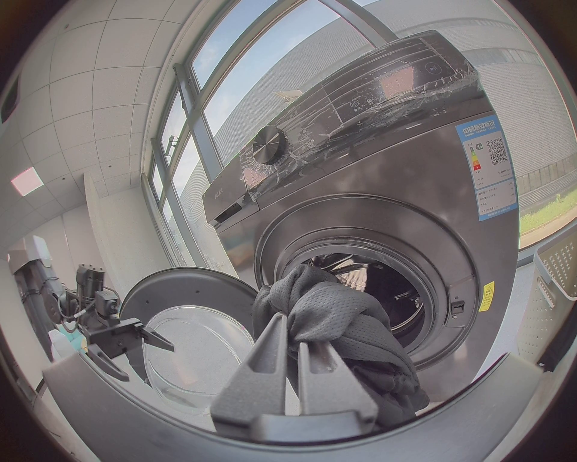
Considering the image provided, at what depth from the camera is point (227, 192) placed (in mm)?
315

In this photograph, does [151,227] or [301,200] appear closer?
[301,200]

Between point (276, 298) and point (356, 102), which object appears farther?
point (356, 102)

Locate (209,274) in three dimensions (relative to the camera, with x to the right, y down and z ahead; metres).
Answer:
(-0.180, 0.098, 0.327)

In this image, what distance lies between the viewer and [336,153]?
17.5 centimetres

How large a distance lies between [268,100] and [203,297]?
1201mm

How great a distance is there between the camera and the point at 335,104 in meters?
0.151

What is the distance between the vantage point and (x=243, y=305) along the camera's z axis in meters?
0.340

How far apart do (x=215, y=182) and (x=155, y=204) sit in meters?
3.746

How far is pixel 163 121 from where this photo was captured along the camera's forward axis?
5.535ft

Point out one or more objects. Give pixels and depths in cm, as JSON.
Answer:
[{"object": "garment", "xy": [336, 319], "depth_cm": 7.1}]

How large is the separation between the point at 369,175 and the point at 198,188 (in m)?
1.974

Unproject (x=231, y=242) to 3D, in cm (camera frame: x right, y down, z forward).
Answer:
(-14.7, 3.0, 38.7)

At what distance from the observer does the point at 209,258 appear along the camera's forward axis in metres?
2.125

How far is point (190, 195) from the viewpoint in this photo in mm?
1898

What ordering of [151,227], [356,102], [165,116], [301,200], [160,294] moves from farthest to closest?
[151,227] → [165,116] → [160,294] → [301,200] → [356,102]

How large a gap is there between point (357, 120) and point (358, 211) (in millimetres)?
111

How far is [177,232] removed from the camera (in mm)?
2656
